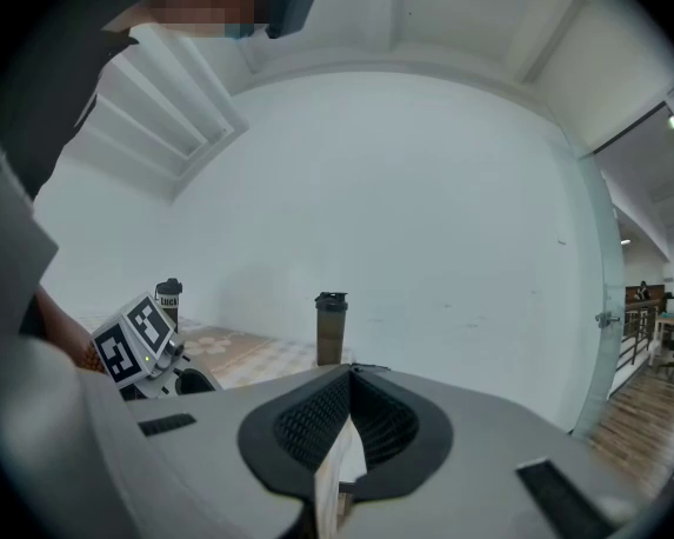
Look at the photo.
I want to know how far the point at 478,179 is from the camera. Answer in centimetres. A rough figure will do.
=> Approximately 65 cm.
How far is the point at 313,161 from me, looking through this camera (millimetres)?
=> 771 mm.
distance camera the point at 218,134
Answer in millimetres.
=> I'd say 898 mm.
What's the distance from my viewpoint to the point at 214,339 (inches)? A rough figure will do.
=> Its depth is about 23 in.
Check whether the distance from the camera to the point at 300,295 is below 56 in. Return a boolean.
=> True
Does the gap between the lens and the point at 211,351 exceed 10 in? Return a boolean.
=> True
